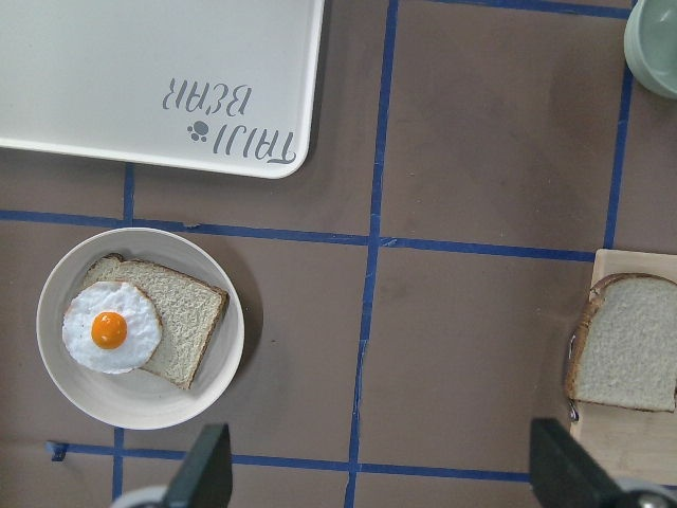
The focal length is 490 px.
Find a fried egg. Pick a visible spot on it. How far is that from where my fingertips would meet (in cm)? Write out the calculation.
Where the fingertips would meet: at (376, 431), depth ≈ 16.0 cm
Fried egg: at (111, 332), depth ≈ 46.7 cm
Ahead = object depth - fingertip depth = 46.7 - 16.0 = 30.7 cm
Right of the fingertips ≈ -23.0 cm
Down from the fingertips ≈ 1.7 cm
Total distance = sqrt(ahead^2 + right^2 + down^2) = sqrt(30.7^2 + (-23.0)^2 + 1.7^2) = 38.4 cm
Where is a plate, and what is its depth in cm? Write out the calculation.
Position in the image: (138, 399)
Edges: (36, 328), (243, 328)
Apparent span = 243 - 36 = 207 px
Actual span ≈ 19.9 cm
Depth = focal length * actual span / apparent span = 490 * 19.9 / 207 = 47.1 cm
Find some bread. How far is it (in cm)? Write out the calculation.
Position in the image: (624, 355)
Edges: (619, 405), (629, 273)
Apparent span = sqrt((629 - 619)^2 + (405 - 273)^2) = 132 px
Actual span ≈ 13.4 cm
Depth = focal length * actual span / apparent span = 490 * 13.4 / 132 = 49.7 cm
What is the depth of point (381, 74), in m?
0.480
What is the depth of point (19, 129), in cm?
48.0
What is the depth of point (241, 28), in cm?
47.3
